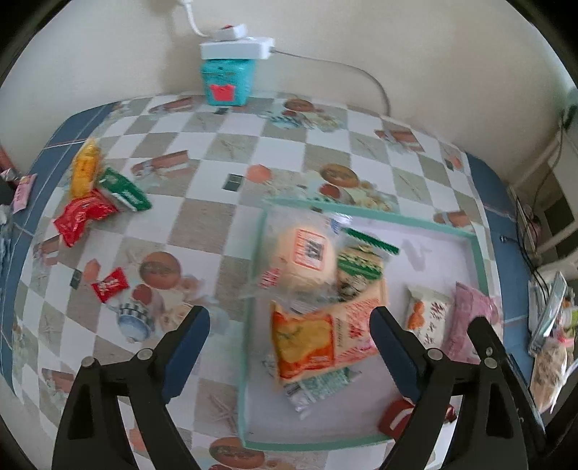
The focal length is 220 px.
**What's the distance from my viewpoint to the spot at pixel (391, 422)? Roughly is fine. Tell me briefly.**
Roughly 144 millimeters from the viewpoint.

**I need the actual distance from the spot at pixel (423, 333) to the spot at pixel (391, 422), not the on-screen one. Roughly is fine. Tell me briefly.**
Around 95 millimeters.

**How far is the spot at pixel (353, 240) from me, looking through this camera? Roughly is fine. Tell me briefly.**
Its depth is about 215 millimeters.

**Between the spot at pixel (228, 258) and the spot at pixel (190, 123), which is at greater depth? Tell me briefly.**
The spot at pixel (190, 123) is further.

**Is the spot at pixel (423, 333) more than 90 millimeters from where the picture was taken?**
yep

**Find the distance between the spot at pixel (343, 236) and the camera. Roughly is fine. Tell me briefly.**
Maybe 220 millimeters.

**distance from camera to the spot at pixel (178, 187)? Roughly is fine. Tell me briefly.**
Its depth is about 244 millimeters.

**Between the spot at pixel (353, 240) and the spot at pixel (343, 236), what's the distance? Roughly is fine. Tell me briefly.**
That's roughly 11 millimeters.

